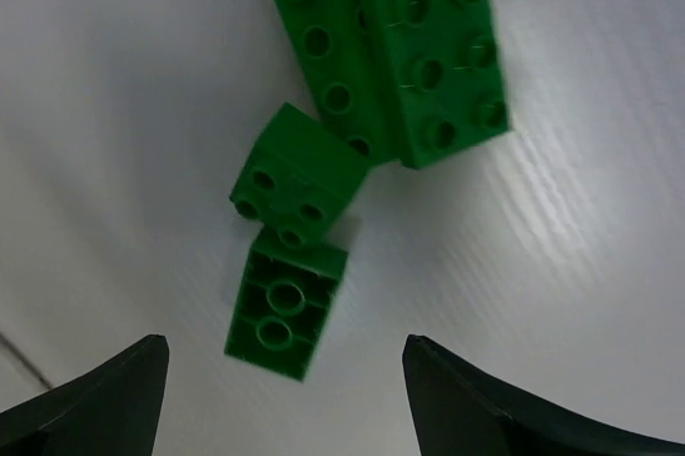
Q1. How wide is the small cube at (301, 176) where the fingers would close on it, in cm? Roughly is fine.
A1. 3 centimetres

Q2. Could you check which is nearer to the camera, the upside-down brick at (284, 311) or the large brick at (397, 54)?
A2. the large brick

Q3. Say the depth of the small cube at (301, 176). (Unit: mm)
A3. 134 millimetres

